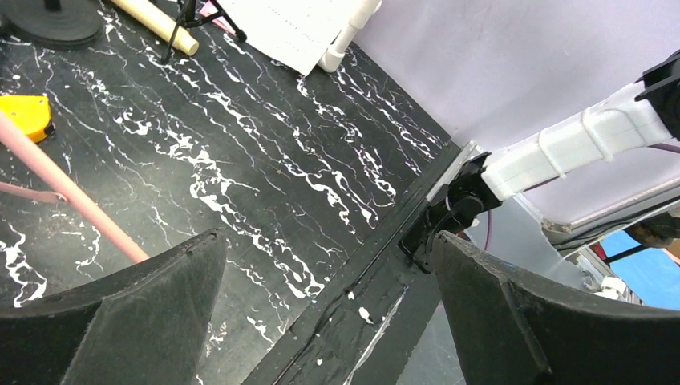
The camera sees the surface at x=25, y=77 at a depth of 41.8 centimeters.
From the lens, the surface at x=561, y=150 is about 41.3 centimeters away.
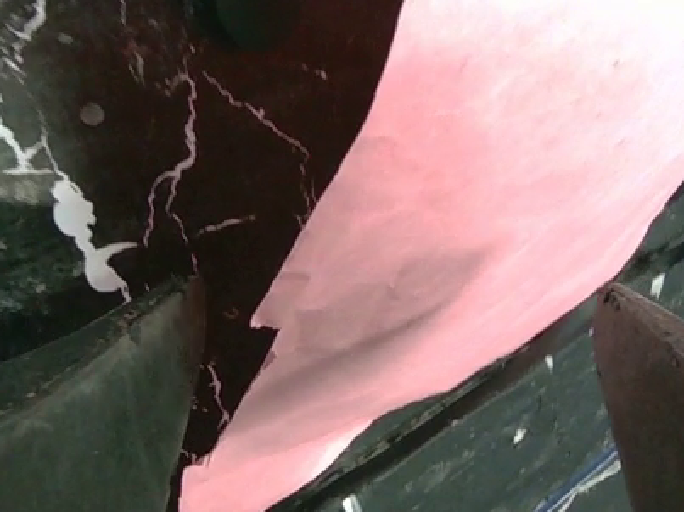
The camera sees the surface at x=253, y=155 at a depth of 19.3 centimeters.
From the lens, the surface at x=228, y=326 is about 20.0 centimeters away.
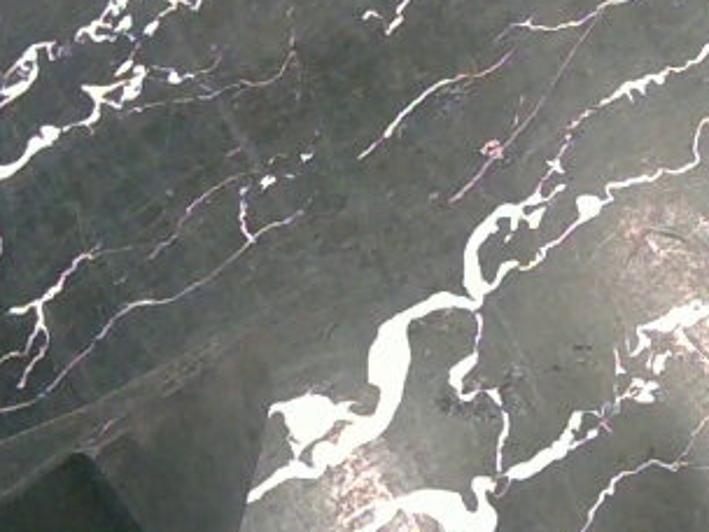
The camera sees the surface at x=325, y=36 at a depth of 30.8 centimeters.
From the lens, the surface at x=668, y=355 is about 26.7 centimeters away.
